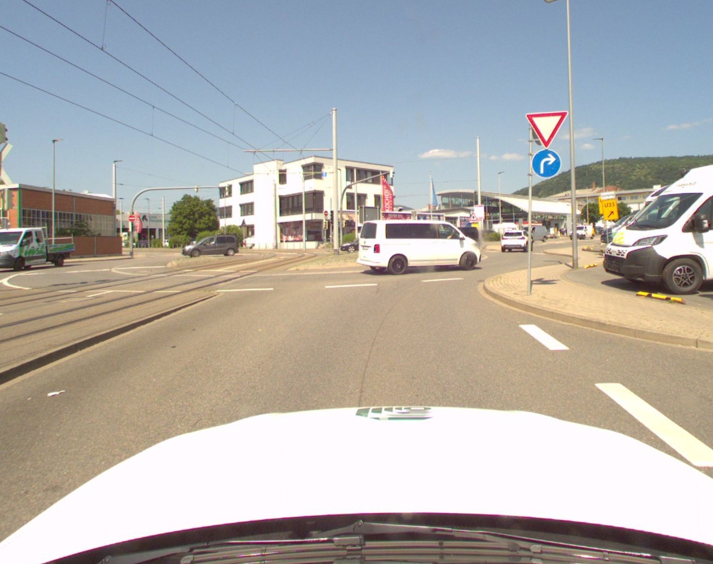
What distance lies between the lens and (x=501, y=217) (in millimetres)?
59902

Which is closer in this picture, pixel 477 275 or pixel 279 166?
pixel 477 275

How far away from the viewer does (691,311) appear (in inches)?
292

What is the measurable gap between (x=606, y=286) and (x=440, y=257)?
23.8 ft

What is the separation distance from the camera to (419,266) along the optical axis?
16774 mm

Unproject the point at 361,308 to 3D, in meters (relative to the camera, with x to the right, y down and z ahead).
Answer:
(0.14, 0.51, 9.45)

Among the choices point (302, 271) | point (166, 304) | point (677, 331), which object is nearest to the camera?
point (677, 331)

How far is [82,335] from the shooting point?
7.28m

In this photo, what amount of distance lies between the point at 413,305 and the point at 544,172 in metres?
3.87

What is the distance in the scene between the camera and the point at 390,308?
9478 mm

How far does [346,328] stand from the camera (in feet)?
25.2

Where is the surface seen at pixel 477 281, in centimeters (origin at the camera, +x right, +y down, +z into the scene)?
(376, -3, 1413)

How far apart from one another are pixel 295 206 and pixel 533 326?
194 ft

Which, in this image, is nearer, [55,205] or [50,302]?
[50,302]

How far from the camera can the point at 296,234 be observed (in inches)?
2418

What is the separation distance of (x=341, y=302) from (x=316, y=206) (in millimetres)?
48420

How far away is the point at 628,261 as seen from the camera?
9176 millimetres

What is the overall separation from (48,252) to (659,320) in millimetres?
30271

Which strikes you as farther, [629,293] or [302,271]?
[302,271]

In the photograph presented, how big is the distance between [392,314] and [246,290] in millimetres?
6037

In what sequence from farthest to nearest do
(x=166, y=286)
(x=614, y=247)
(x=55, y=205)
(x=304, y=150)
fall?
(x=55, y=205) > (x=304, y=150) > (x=166, y=286) > (x=614, y=247)

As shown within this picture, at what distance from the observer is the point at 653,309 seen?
7635 millimetres

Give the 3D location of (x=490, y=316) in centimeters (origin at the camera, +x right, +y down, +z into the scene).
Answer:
(243, 59, 823)
